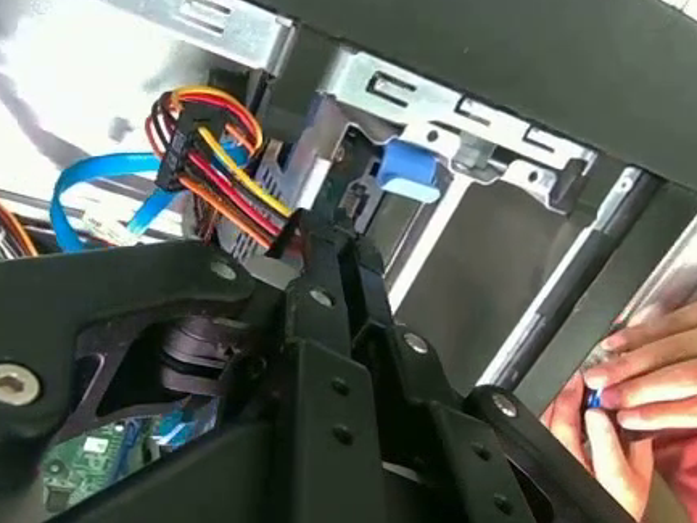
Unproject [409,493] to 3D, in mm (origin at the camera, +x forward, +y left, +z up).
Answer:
(88, -8, -32)

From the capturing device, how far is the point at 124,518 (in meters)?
0.062

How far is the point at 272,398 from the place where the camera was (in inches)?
3.52

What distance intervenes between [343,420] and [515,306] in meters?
0.149

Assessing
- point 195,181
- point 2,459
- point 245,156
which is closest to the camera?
point 2,459

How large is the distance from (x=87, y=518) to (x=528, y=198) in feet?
0.686

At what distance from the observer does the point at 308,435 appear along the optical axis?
0.251ft

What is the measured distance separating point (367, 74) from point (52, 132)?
0.676ft

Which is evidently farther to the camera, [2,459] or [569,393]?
[569,393]

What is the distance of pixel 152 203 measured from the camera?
253 millimetres

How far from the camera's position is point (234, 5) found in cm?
13.3

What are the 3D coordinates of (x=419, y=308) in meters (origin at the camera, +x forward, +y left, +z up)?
(0.297, -0.032, -0.022)

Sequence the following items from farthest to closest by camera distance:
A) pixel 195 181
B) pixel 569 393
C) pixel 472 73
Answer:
pixel 569 393 > pixel 195 181 > pixel 472 73

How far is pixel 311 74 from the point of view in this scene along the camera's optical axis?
0.146 metres

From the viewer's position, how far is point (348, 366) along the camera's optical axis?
96 millimetres

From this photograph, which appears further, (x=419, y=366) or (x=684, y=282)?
(x=684, y=282)

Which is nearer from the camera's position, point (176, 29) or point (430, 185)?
point (176, 29)

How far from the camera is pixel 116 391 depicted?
3.94 inches

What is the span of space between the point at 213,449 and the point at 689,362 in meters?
0.432

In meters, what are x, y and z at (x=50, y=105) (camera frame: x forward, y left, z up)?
(0.289, 0.139, 0.073)

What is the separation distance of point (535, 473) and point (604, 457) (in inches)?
15.46

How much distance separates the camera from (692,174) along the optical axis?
0.619ft

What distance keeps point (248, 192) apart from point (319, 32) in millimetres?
50
